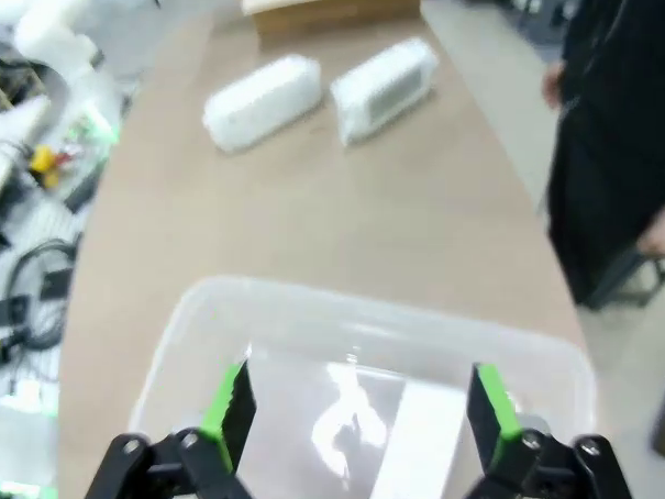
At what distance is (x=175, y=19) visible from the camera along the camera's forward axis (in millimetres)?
3068

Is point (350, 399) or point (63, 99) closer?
point (350, 399)

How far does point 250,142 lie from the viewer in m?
0.533

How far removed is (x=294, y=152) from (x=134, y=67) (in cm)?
292.4

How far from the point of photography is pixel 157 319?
41.9 cm

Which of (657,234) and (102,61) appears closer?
(657,234)

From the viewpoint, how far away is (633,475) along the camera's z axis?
890mm

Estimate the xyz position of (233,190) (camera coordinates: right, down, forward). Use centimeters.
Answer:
(-12.8, -7.6, 50.3)

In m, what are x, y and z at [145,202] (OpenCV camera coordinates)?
(-0.262, -0.066, 0.517)

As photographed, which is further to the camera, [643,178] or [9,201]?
[9,201]

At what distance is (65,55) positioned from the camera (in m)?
0.667

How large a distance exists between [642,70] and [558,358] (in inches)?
15.73

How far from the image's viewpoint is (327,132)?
0.537 meters

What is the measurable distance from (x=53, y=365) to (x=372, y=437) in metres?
0.576

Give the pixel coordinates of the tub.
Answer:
(209, 317)

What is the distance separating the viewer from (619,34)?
14.74 inches

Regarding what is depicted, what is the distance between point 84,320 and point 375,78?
0.477 m

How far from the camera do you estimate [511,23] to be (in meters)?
2.278
